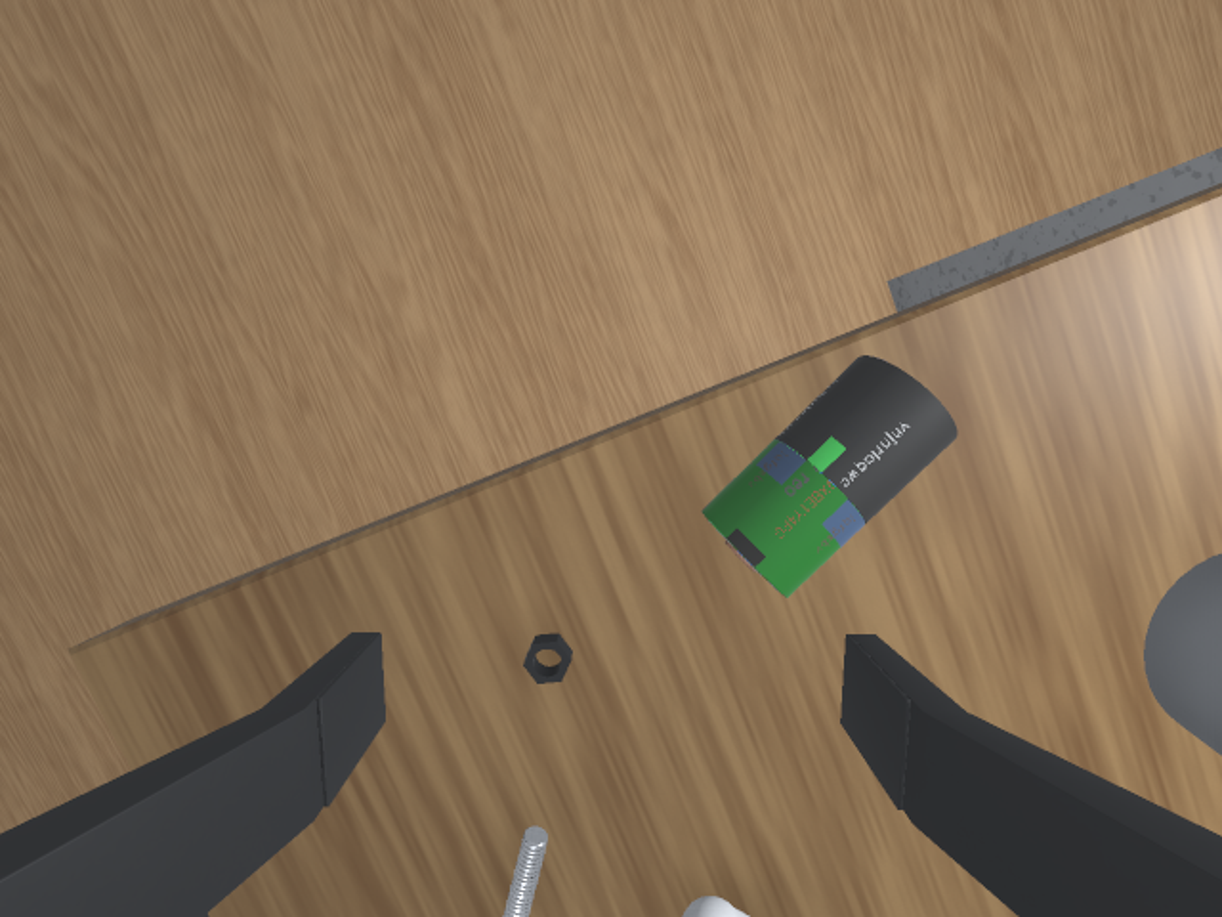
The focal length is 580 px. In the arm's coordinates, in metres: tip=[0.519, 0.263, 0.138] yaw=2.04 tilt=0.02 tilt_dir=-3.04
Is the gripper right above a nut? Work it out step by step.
Nut: at (541, 669)
Where the gripper would land: (611, 595)
Offset right in the picture ≈ -0.022 m
Offset up in the picture ≈ -0.023 m
Picture right, in the arm's axes = (cos(yaw), sin(yaw)) = (cos(2.04), sin(2.04)) = (-0.452, 0.892)
Picture up, in the arm's axes = (-sin(yaw), cos(yaw)) = (-0.892, -0.452)
Move = offset right × picture right + offset up × picture up = -0.022 × (-0.452, 0.892) + (-0.023) × (-0.892, -0.452) = (0.030, -0.009) m
Goal = tip + move = (0.519, 0.263) + (0.030, -0.009) = (0.549, 0.254) m
Distance to move = √(0.030² + (-0.009)²) = 0.031 m
Lined up (within 0.02 m)? 0.031 ≥ 0.02, so no
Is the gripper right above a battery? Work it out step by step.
Battery: at (831, 472)
Where the gripper would land: (611, 595)
Offset right in the picture ≈ 0.054 m
Offset up in the picture ≈ 0.043 m
Picture right, in the arm's axes = (cos(yaw), sin(yaw)) = (cos(2.04), sin(2.04)) = (-0.452, 0.892)
Picture up, in the arm's axes = (-sin(yaw), cos(yaw)) = (-0.892, -0.452)
Move = offset right × picture right + offset up × picture up = 0.054 × (-0.452, 0.892) + 0.043 × (-0.892, -0.452) = (-0.063, 0.029) m
Goal = tip + move = (0.519, 0.263) + (-0.063, 0.029) = (0.456, 0.292) m
Distance to move = √((-0.063)² + 0.029²) = 0.069 m
Lined up (within 0.02 m)? 0.069 ≥ 0.02, so no
